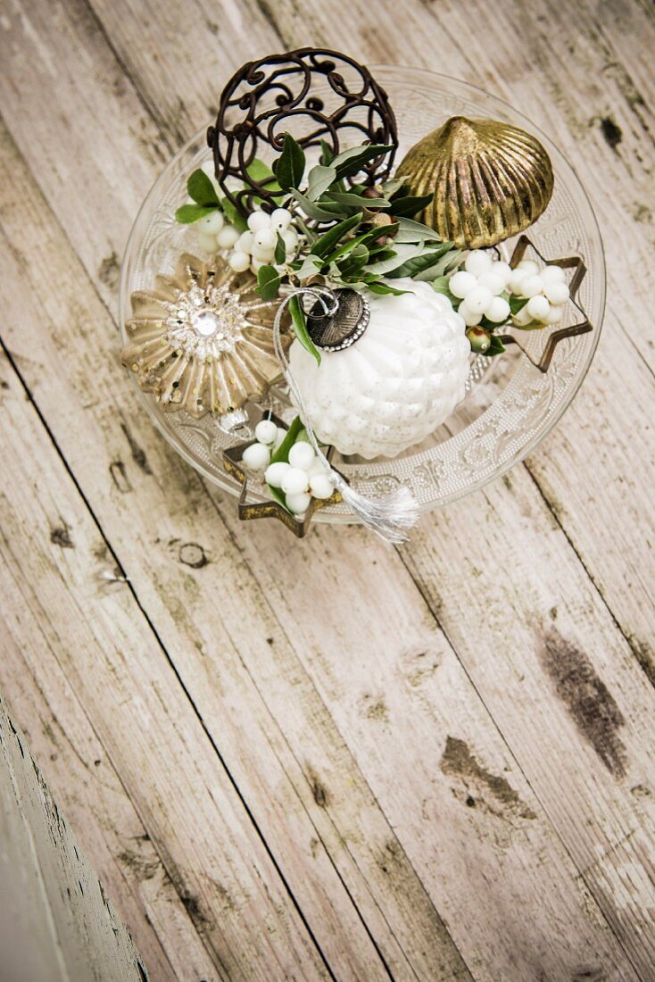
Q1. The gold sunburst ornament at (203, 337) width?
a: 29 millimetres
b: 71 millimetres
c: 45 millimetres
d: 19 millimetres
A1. b

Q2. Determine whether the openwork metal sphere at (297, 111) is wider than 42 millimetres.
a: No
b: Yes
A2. b

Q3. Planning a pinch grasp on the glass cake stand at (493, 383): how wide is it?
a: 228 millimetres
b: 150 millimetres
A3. a

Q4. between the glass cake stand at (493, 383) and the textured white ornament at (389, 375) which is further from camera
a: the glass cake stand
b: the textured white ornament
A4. a

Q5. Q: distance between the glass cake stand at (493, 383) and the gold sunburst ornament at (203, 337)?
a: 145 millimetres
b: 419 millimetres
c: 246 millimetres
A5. a

